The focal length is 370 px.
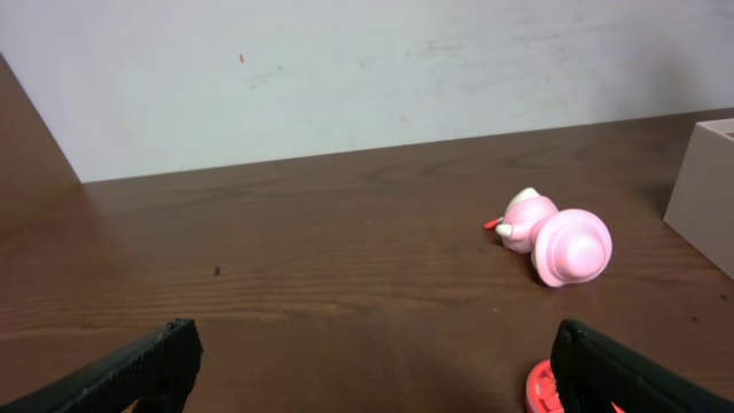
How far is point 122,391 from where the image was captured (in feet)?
0.222

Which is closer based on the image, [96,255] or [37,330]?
[37,330]

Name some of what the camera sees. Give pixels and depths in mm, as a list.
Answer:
- pale wall [344,69]: 551 mm
- box [708,202]: 311 mm

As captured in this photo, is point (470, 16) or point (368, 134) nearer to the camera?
point (470, 16)

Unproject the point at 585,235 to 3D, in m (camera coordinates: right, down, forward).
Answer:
(0.170, 0.022, 0.292)

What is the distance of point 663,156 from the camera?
0.475 meters

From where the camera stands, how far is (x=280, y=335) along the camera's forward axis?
0.316m

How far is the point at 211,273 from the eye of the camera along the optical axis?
39.9 cm

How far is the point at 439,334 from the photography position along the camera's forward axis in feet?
0.966

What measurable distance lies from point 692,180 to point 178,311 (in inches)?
19.12

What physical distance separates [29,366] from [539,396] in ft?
1.359

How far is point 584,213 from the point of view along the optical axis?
0.991 feet

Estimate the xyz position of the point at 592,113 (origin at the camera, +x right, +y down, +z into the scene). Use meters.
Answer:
(0.346, -0.146, 0.573)

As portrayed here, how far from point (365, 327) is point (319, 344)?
0.130ft

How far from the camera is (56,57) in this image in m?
0.558

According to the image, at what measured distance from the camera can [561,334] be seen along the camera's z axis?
3.61 inches

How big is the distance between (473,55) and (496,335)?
0.405 metres

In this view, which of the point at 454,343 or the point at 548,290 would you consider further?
the point at 548,290
